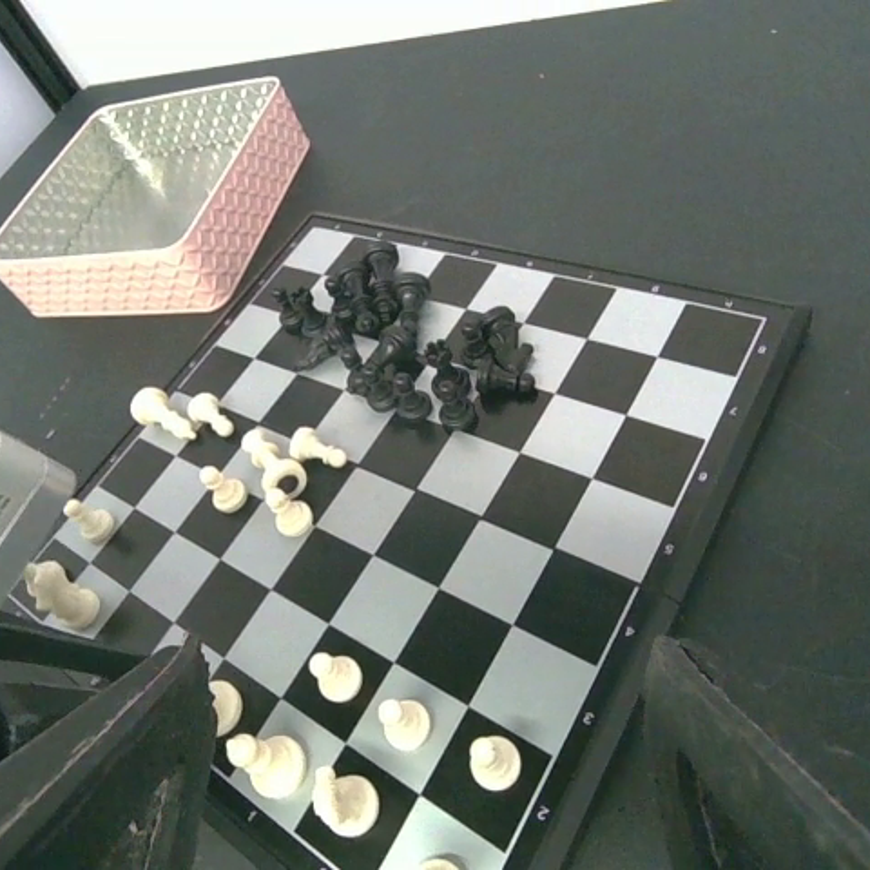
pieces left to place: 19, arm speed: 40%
Query: Robot, how far are your fingertips from the board near <597, 526>?
Result: 17.7 cm, roughly.
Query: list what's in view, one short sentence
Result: A chessboard with black and white chess pieces, a pink basket, a partly visible translucent object at the left edge and dark gripper fingers, all on or over a black table.
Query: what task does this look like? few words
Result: Setting up or clearing chess pieces
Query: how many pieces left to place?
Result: 19 pieces
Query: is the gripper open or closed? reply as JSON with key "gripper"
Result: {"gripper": "open"}
